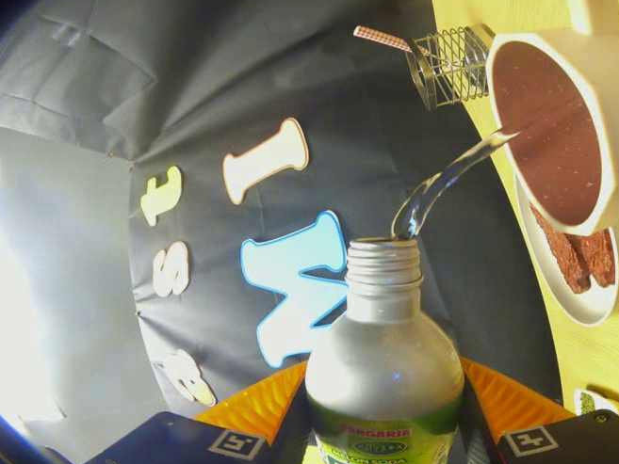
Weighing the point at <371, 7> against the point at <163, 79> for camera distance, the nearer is the point at <371, 7>.
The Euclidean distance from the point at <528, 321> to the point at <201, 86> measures 114cm.
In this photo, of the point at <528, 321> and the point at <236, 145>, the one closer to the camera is the point at <528, 321>.
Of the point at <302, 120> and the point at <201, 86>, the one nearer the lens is the point at <302, 120>.
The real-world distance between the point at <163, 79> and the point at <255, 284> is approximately 83cm.
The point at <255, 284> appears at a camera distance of 71cm.
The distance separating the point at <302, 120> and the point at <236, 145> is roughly 22cm.
